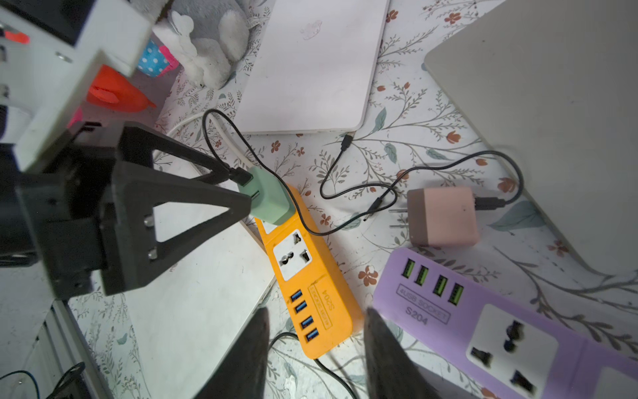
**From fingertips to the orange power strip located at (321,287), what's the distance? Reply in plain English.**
Approximately 0.096 m.

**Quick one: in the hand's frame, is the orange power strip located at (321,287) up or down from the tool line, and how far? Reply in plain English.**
Shift 0.061 m down.

